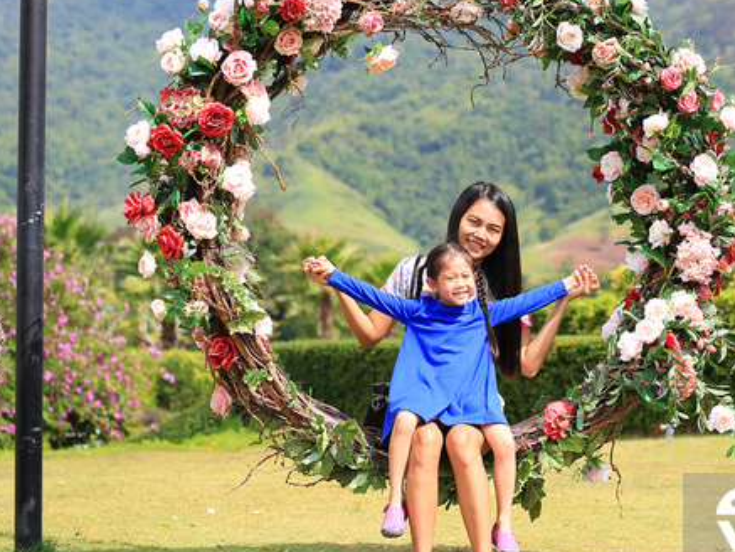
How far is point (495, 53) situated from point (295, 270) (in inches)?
695

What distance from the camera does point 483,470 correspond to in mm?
4276

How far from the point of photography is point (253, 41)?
4614mm

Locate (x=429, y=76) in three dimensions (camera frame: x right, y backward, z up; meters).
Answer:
(3.68, -64.99, 11.80)

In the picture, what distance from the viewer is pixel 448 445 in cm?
430

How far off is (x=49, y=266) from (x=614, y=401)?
8.55 metres

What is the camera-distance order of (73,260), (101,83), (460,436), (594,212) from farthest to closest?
(101,83) > (594,212) > (73,260) > (460,436)

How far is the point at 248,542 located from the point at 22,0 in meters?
3.04

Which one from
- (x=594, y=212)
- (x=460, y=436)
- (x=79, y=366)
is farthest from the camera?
(x=594, y=212)

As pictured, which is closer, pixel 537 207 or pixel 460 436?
pixel 460 436

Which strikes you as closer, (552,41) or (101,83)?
(552,41)

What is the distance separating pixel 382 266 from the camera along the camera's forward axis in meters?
17.1

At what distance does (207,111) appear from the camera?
4476 millimetres

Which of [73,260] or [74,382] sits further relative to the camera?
[73,260]

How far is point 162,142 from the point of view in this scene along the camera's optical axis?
14.5 ft

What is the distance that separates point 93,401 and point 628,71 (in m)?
8.76

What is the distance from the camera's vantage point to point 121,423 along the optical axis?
12872 mm

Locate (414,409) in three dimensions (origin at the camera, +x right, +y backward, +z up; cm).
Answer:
(19, -434, -52)

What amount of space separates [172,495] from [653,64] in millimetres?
4932

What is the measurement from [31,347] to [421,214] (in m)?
50.8

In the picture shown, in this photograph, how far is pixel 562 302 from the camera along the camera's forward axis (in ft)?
15.3

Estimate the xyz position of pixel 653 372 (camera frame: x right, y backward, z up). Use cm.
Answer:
(117, -449, -40)

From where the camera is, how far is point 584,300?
14303 mm
